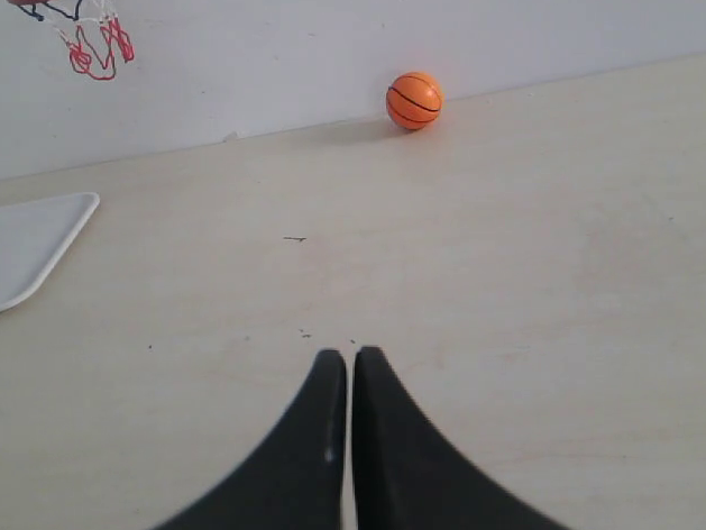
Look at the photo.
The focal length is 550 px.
> Let me know the depth of the orange ball. [centimetres] A rough figure will do. (Use "NOT_FOUND" if it's out of view.)
58
> So how far away from us is point (x=287, y=93) in this picture, in centimetres? A rough figure will do.
66
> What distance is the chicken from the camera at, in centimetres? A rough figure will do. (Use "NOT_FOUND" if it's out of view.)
NOT_FOUND
